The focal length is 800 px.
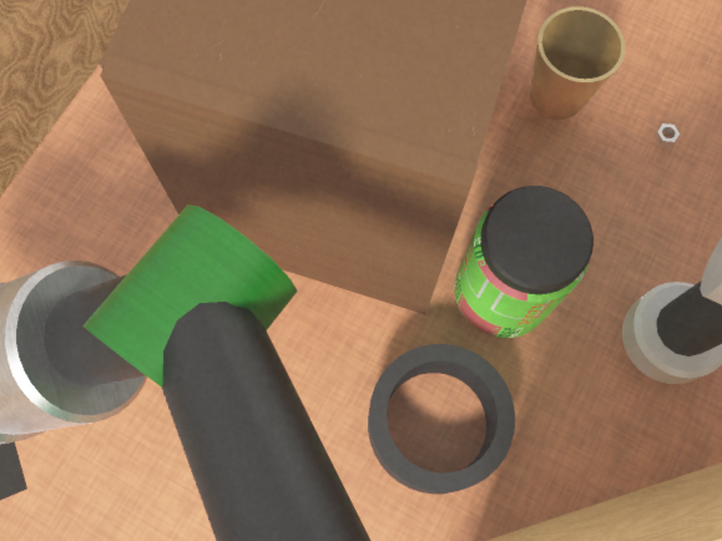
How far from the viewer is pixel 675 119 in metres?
0.672

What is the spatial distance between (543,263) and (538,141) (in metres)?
0.202

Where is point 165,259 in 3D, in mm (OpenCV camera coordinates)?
(-69, -4, 283)

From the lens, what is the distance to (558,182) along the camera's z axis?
2.145 feet

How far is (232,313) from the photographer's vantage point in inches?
10.86

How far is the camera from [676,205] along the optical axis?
649 millimetres

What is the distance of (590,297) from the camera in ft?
2.051

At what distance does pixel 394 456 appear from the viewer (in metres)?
0.540

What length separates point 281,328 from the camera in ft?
2.018

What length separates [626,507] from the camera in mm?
475

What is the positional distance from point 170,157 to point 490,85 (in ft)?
0.639

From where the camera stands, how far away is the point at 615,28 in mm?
609

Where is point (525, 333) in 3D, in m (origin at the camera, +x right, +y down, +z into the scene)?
(0.125, 0.048, 0.606)

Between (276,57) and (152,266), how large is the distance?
0.530 feet

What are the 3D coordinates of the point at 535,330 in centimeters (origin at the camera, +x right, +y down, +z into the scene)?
(13.4, 4.7, 61.7)
